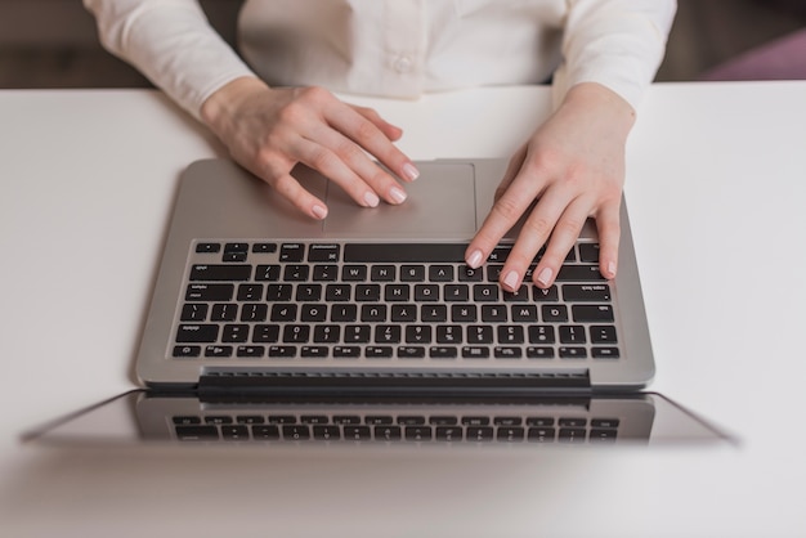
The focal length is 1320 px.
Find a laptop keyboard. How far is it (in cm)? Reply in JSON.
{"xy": [385, 306], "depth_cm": 80.2}
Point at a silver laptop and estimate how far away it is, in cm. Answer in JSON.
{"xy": [379, 330], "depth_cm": 79.0}
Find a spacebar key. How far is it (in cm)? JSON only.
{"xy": [404, 252], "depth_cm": 83.1}
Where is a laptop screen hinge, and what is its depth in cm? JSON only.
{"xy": [388, 382], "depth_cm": 77.1}
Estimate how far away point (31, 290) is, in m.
0.85
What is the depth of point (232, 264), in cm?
83.1
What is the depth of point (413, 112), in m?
0.96
